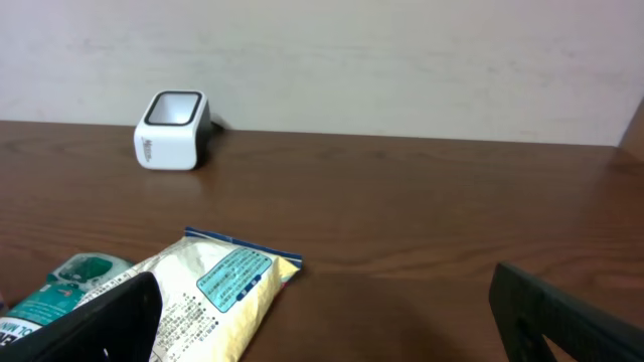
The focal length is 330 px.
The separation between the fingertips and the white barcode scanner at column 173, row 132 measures 41.4 cm.
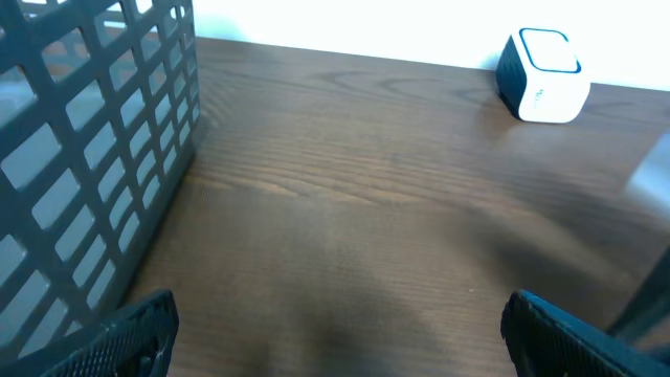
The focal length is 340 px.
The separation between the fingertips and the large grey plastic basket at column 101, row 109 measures 15.7 cm.
